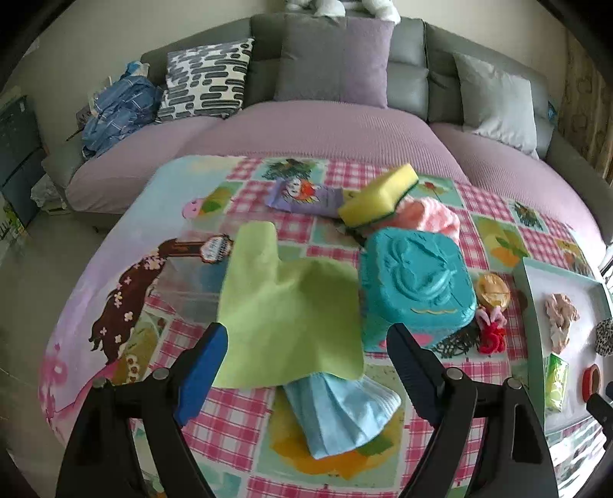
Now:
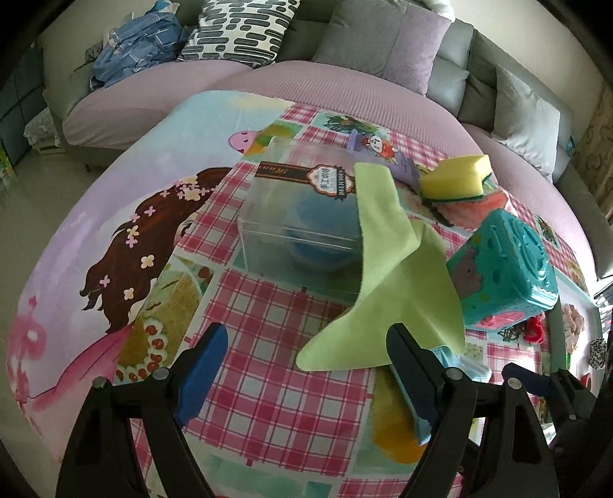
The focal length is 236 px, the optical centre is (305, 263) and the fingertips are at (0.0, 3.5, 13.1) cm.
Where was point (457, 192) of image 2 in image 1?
[366, 216]
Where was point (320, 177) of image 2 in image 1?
[209, 248]
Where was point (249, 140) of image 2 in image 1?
[197, 208]
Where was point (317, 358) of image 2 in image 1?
[221, 378]
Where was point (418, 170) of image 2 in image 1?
[347, 198]
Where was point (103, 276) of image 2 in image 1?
[102, 328]
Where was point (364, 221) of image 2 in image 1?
[228, 278]
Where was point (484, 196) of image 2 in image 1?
[396, 213]
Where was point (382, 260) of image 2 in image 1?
[235, 307]
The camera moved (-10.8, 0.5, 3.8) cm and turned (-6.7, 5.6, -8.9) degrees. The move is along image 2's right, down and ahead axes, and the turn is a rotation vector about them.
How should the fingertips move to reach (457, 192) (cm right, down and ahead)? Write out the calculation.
In image 1: (366, 216)
Lens distortion: too large to triangulate
Depth ~ 19.9 cm
Right of the camera ~ 15.8 cm
Down from the camera ~ -7.3 cm
From the fingertips = (right, down, depth) - fingertips = (15.8, -7.3, 19.9) - (0.0, 3.5, 13.1) = (15.8, -10.8, 6.8) cm
Between the fingers? no
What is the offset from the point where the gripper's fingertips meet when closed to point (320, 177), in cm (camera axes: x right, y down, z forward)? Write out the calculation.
In image 1: (209, 248)
Lens distortion: too large to triangulate
Depth ~ 14.4 cm
Right of the camera ~ 1.0 cm
Down from the camera ~ -5.5 cm
From the fingertips = (right, down, depth) - fingertips = (1.0, -5.5, 14.4) - (0.0, 3.5, 13.1) = (1.0, -9.0, 1.3) cm
Between the fingers? no
